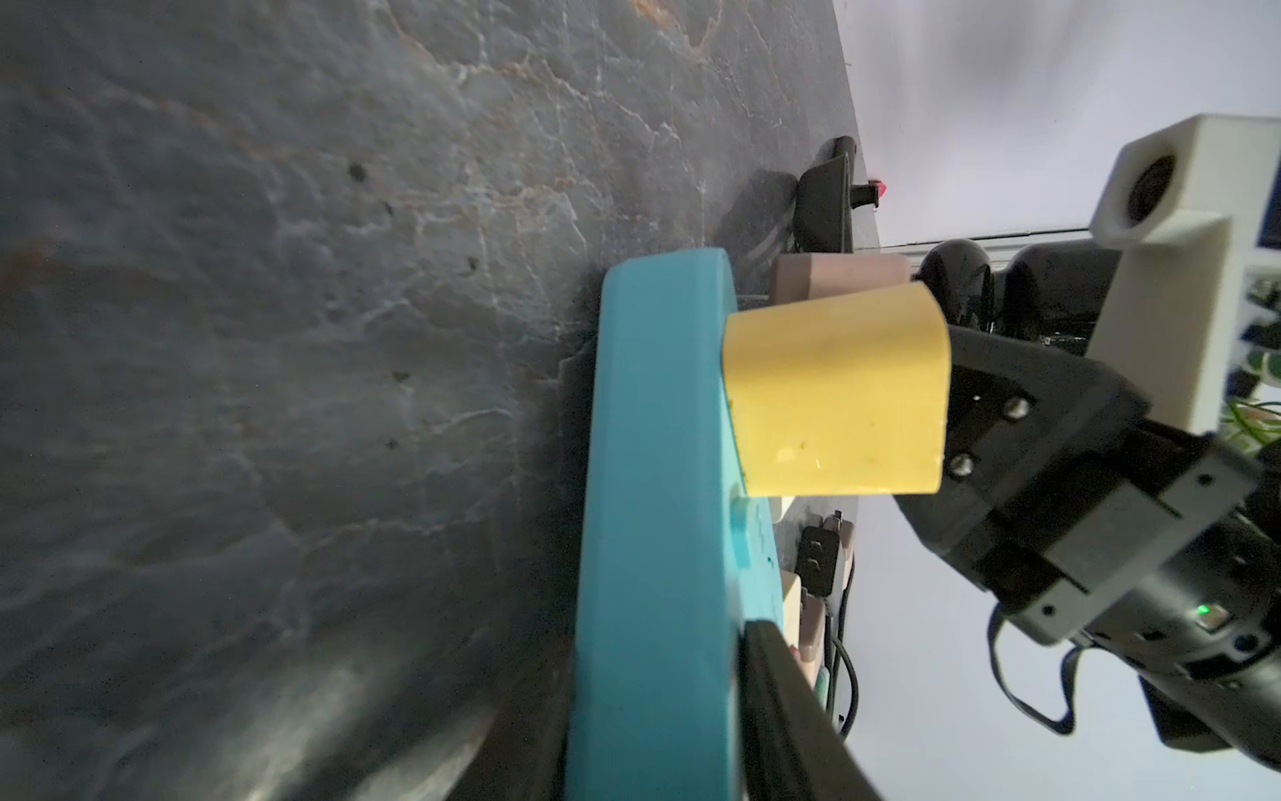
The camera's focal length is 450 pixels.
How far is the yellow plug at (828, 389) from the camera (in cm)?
7.9
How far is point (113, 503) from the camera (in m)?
0.050
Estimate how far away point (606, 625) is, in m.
0.077
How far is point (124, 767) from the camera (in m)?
0.052
